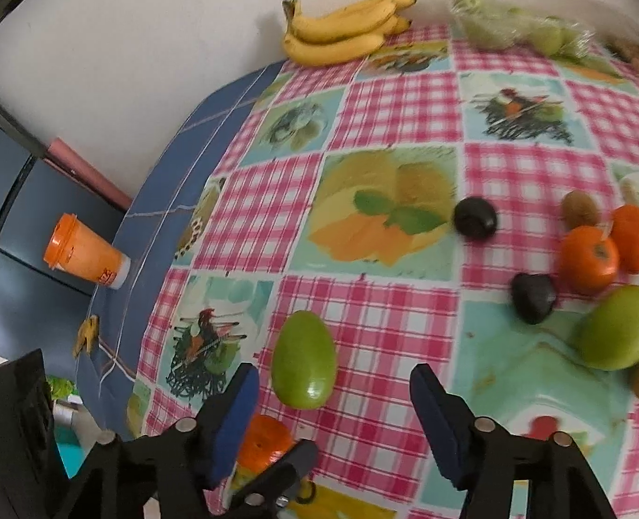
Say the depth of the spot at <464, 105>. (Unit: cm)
21.1cm.
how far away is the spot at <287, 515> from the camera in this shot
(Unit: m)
0.123m.
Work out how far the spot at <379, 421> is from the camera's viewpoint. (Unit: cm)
13.4cm.
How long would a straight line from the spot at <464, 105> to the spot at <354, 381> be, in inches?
9.7in.
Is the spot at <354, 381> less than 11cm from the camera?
No.
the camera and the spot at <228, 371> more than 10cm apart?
Yes.
